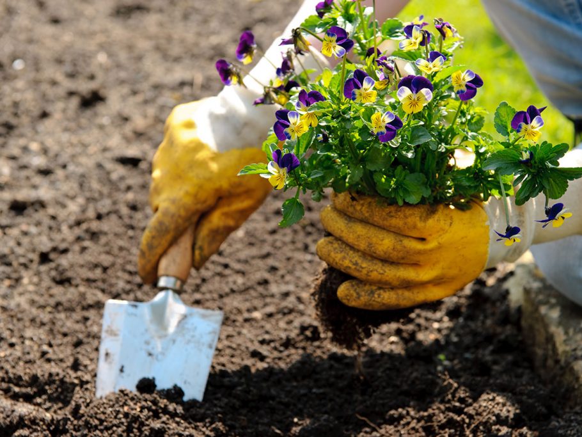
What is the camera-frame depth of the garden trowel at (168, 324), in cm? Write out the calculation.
Edges: (190, 227), (189, 400)
True size across the view ≈ 12.6 cm
Size in the image = √((190 - 189)² + (400 - 227)²) = 173 px
Focal length ≈ 2450 px
Depth = focal length · true size / size in the image = 2450 · 12.6 / 173 = 178.4 cm
